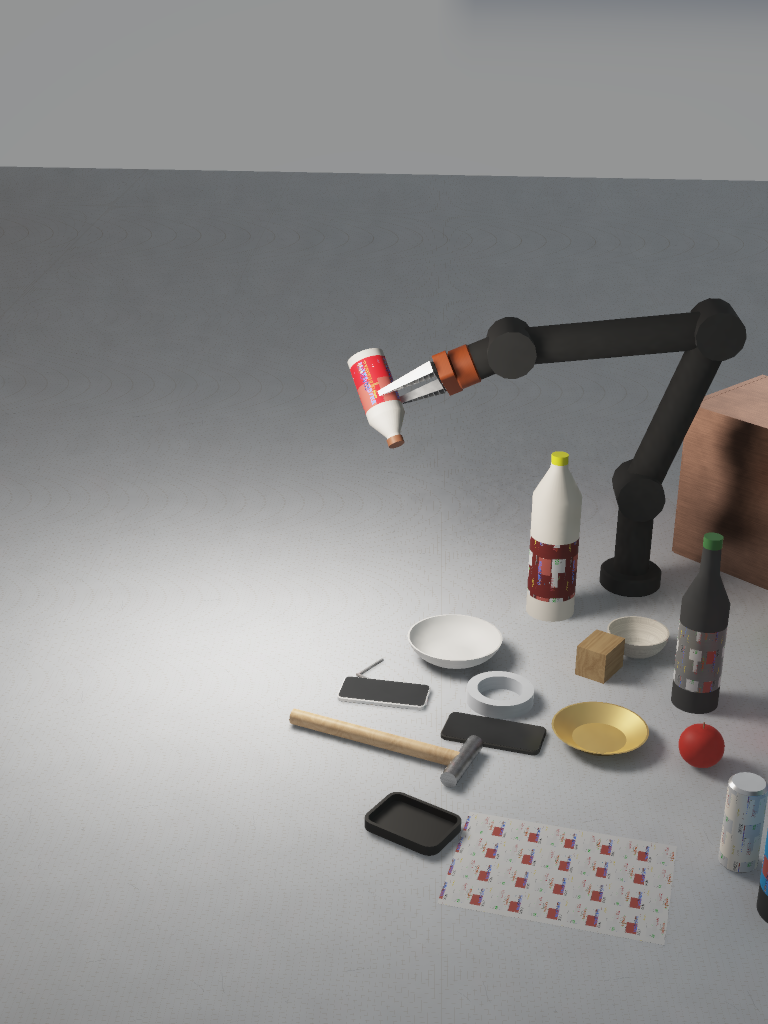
how far away is the phone at pixel (384, 693) from the camera in this shot
The camera is 7.7 ft from the phone at pixel (384, 693).

What is the true 3D distance from the phone at pixel (384, 693) to pixel (606, 490)?
Just about 3.3 ft.

Given the tray at pixel (413, 823) and the bowl at pixel (454, 640), return the one closer to the camera.
Going with the tray.

